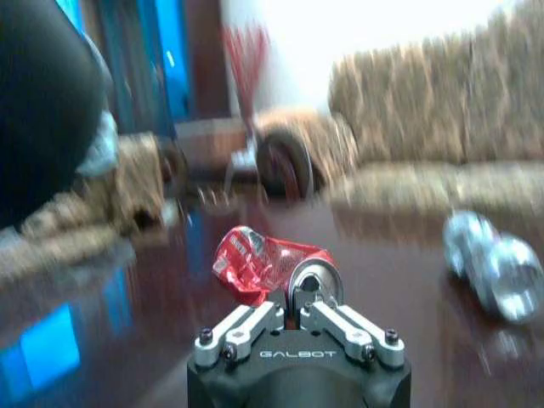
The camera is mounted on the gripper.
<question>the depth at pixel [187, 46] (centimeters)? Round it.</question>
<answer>around 229 cm</answer>
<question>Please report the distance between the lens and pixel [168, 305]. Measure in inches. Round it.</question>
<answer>around 15 in</answer>
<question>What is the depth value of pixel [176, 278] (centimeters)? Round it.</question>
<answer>around 46 cm</answer>
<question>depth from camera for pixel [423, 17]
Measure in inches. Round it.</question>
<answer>around 65 in</answer>
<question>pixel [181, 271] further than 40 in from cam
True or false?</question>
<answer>false</answer>
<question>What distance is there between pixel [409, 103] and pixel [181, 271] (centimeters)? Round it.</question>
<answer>around 143 cm</answer>
